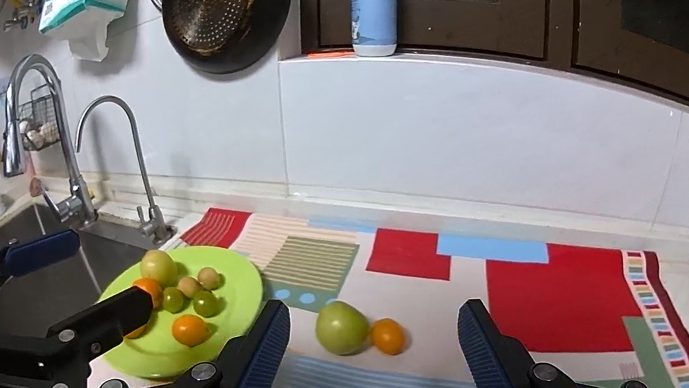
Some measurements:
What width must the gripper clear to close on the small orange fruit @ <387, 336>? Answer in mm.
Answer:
Best guess: 37 mm.
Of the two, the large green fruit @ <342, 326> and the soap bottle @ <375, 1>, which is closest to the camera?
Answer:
Going with the large green fruit.
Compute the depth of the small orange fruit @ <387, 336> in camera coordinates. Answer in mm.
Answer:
297 mm or so.
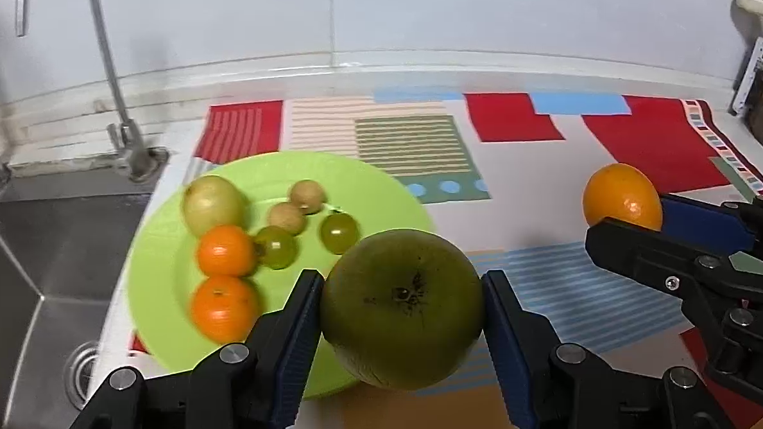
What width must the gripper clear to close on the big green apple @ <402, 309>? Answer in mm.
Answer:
Best guess: 46 mm.
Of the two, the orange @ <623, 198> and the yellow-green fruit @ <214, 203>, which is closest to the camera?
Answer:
Going with the orange.
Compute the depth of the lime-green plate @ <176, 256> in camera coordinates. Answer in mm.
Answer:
251 mm or so.
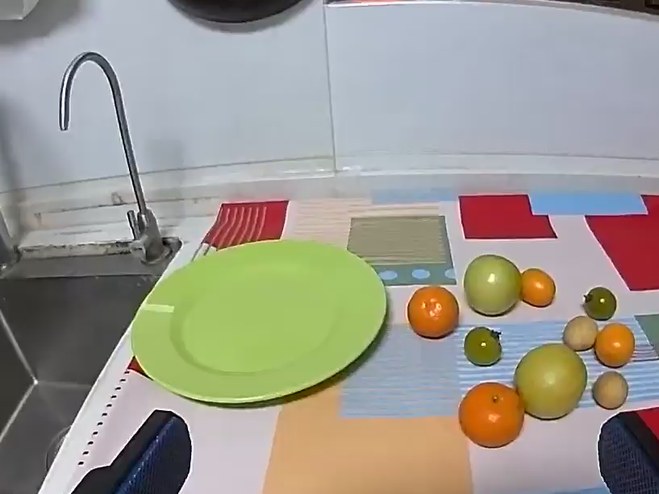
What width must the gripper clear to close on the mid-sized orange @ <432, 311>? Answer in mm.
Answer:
Best guess: 41 mm.
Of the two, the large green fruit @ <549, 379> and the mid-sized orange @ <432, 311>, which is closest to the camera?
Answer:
Going with the large green fruit.
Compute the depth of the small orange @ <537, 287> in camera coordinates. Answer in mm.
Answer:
422 mm or so.
